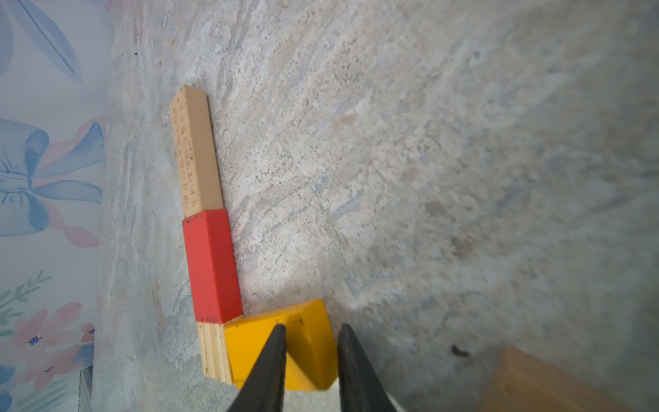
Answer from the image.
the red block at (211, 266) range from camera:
13.1 cm
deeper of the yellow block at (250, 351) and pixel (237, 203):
pixel (237, 203)
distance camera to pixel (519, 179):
6.5 cm
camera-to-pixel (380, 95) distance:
8.8 cm
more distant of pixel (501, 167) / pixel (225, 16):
pixel (225, 16)
